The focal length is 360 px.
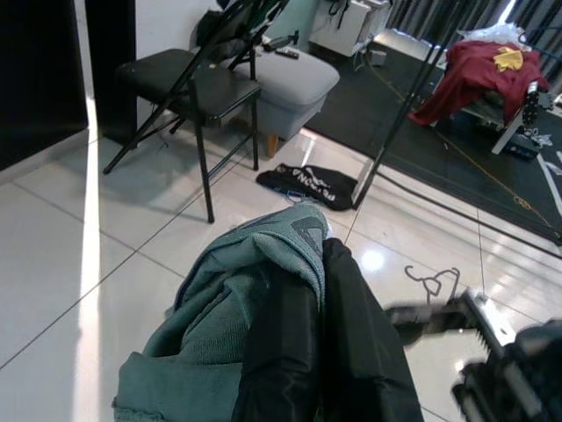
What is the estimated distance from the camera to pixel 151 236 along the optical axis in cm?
108.6

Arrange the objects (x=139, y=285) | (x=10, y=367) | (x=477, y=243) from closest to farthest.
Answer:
(x=10, y=367)
(x=139, y=285)
(x=477, y=243)

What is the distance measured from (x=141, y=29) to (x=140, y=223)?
64.1 cm

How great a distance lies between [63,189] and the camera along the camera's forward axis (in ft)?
3.66

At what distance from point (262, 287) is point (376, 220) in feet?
4.90

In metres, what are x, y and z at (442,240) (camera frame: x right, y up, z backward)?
(0.678, -0.122, -1.563)

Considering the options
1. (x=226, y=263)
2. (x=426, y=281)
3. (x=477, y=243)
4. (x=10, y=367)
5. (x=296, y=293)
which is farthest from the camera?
(x=477, y=243)

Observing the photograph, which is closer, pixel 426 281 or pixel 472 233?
pixel 426 281

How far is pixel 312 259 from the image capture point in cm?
8.4

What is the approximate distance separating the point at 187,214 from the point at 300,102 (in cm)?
63.7

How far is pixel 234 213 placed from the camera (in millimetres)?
1287

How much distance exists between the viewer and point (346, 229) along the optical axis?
1.42 m

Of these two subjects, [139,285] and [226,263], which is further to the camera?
[139,285]

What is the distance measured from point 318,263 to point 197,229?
1126 mm

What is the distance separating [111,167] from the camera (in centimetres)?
119.9

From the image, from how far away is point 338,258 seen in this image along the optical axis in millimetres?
90

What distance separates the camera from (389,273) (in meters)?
1.31

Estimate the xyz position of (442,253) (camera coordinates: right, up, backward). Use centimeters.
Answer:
(65.0, -17.2, -149.7)

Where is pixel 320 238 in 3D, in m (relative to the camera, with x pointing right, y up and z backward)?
(0.010, -0.007, -0.100)

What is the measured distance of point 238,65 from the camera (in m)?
1.39

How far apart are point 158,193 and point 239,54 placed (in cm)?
59.0

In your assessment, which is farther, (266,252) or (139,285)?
(139,285)

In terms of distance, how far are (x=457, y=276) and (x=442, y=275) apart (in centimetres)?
7.5
